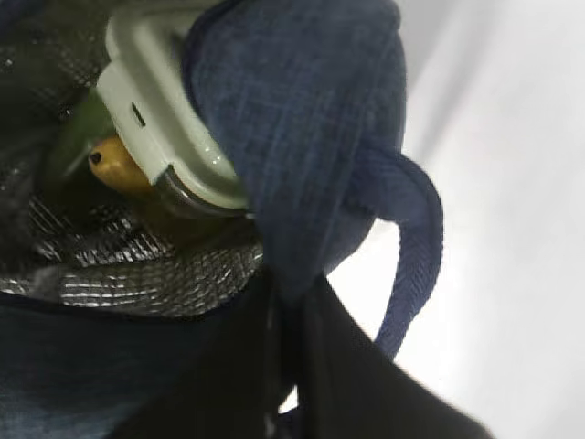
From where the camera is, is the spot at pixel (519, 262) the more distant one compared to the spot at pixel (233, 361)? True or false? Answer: True.
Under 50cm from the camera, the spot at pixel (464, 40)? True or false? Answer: True.
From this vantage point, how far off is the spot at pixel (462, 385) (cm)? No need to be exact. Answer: ~31cm.
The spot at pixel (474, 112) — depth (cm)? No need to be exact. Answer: ~30cm.
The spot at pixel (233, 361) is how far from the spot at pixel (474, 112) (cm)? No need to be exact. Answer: ~27cm.
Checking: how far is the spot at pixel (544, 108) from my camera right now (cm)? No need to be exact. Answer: ~29cm.
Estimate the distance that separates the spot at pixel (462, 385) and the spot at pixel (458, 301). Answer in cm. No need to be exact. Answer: ~6cm.
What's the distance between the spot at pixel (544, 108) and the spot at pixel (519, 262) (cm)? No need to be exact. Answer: ~10cm.
